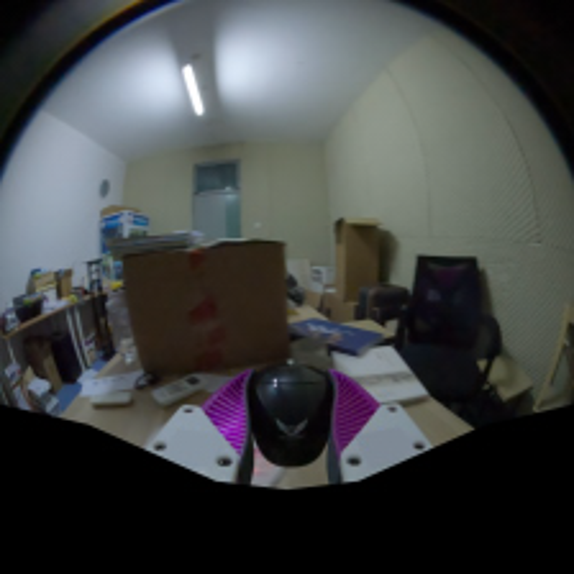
> Farther one, the large cardboard box at pixel (206, 303) or the surface at (442, 352)?
surface at (442, 352)
> What's the z-distance of the door at pixel (219, 198) from the camera in inches? A rough figure will do. Leave out the unit.
140
> Depth to the black office chair at pixel (449, 329), please. I need it in inches. A rough figure will do. Leave out the unit.
41
> distance camera the surface at (472, 254)
I need it in inches. A rough figure will do. Leave out the unit.
43
